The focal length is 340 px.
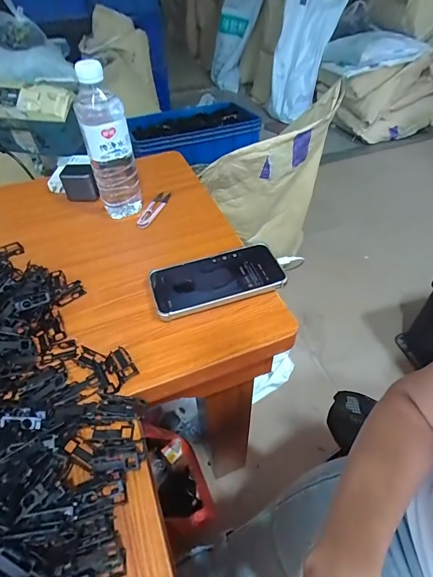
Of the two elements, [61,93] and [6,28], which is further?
[6,28]

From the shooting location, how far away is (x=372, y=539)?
0.740ft

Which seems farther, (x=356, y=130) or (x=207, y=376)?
(x=356, y=130)

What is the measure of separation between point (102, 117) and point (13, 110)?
0.41 metres

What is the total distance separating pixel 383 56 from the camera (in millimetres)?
1764

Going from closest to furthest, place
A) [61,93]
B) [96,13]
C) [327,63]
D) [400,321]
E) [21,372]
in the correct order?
1. [21,372]
2. [61,93]
3. [400,321]
4. [96,13]
5. [327,63]

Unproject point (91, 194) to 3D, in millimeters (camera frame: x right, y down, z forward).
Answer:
(-214, -161, 586)

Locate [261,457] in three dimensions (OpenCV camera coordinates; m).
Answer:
(0.111, 0.423, 0.859)

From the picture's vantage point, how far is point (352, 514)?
0.24 meters

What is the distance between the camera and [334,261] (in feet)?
5.42

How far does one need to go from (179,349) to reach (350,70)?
2085 millimetres

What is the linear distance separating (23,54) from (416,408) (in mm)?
1820

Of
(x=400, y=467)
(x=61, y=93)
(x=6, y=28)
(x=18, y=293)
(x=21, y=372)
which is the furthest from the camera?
(x=6, y=28)

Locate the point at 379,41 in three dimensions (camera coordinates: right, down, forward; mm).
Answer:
(868, -1315, 1826)

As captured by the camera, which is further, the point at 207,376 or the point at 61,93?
the point at 61,93

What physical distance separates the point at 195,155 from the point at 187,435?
3.964ft

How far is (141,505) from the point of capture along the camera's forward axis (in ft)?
0.93

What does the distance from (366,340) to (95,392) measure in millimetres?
957

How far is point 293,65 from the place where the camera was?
7.160 feet

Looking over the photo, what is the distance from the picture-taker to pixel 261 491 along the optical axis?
0.82 metres

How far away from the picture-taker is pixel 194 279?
43.6cm

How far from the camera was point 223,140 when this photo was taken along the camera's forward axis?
1486mm

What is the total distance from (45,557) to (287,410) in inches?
31.07
